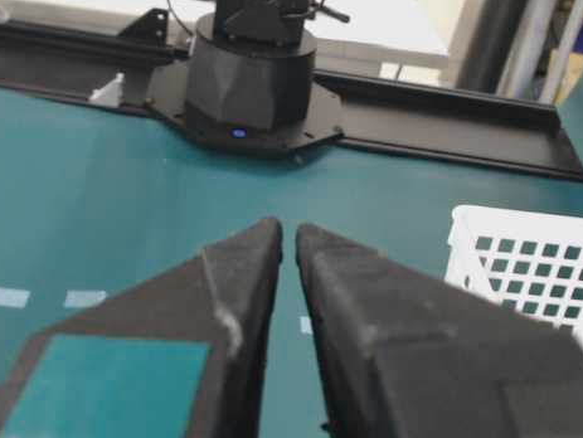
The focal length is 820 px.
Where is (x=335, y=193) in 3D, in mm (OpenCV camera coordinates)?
(41, -24, 764)

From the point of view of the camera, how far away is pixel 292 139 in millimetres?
803

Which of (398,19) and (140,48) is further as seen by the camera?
(398,19)

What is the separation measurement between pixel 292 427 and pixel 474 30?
9.156ft

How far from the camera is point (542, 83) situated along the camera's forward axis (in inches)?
126.95

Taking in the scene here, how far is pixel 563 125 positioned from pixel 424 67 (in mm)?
394

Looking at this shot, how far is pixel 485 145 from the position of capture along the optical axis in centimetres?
91.5

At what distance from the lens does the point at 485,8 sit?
301.7 centimetres

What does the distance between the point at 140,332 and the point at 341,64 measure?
1.257 m

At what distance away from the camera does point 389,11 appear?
145.5cm

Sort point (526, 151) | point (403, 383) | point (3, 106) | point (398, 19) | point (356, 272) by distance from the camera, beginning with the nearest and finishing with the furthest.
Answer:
point (403, 383)
point (356, 272)
point (3, 106)
point (526, 151)
point (398, 19)

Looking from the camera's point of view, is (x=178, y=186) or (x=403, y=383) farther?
(x=178, y=186)

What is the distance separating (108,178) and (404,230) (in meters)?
0.266

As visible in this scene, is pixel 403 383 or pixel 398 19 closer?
pixel 403 383

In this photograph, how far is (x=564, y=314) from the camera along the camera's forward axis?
578 mm

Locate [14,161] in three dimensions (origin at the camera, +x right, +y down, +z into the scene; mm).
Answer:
(-242, -50, 711)

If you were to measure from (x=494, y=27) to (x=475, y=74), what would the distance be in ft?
0.639

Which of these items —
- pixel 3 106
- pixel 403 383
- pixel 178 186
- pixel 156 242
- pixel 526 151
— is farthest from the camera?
pixel 526 151

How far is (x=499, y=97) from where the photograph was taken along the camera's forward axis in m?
1.003

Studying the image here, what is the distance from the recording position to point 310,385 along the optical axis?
1.789 ft

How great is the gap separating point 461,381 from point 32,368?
0.043 meters

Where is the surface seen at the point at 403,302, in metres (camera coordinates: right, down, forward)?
(0.014, 0.010, 0.102)

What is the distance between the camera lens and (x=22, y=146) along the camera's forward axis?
0.736m
